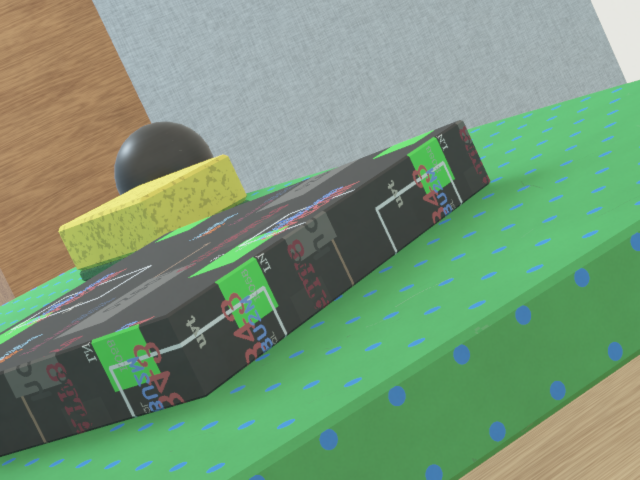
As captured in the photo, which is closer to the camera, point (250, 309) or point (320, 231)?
point (250, 309)

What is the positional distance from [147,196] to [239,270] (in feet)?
1.249

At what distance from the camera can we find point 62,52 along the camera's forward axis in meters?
2.149

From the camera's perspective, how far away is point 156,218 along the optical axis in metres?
0.861

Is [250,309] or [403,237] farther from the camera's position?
[403,237]

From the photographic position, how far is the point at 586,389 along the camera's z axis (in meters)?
0.415

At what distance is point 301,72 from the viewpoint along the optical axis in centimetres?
439.7

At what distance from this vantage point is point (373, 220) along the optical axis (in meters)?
0.543

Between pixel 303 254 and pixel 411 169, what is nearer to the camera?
pixel 303 254

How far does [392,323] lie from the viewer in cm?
44.5

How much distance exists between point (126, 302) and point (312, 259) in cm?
6.2

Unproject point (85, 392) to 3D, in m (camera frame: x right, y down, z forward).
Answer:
(-0.069, 0.045, 0.488)

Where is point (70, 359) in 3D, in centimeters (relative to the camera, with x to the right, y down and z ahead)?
(-7.3, 3.5, 48.6)

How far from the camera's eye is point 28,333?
1.868ft

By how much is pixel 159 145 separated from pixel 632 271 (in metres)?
0.602

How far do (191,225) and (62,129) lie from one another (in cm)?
149.3

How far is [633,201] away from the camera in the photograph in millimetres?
456
